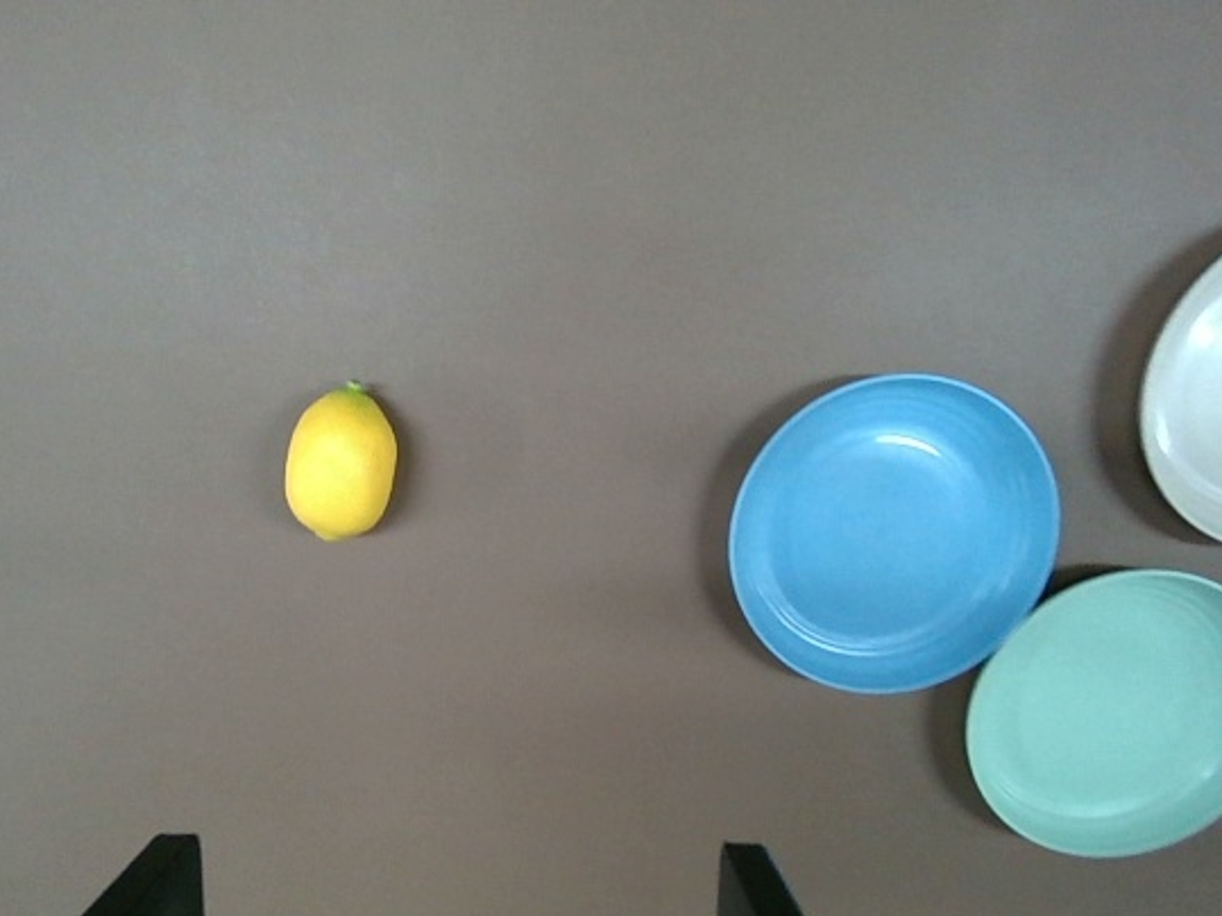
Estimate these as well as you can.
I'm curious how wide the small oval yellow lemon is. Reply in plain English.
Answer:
Roughly 2.4in.
